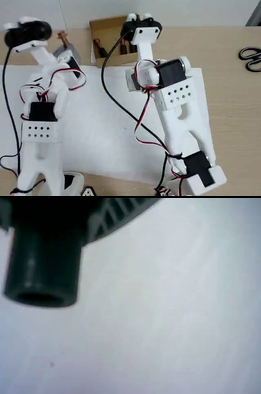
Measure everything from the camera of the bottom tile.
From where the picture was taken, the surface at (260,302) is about 10.4 inches away.
